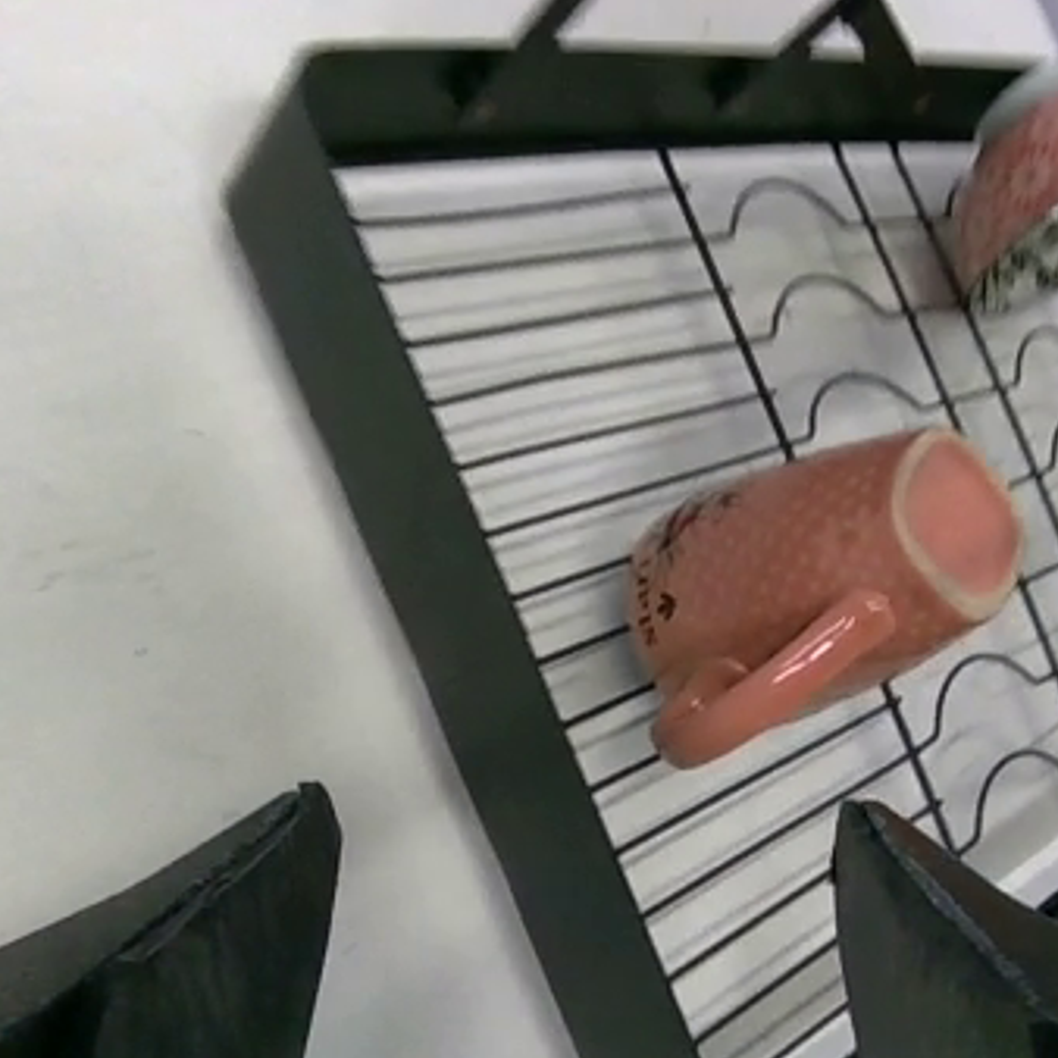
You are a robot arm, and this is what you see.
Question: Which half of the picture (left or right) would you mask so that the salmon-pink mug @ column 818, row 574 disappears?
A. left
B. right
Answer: B. right

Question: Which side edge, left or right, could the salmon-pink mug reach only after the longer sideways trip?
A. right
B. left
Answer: B. left

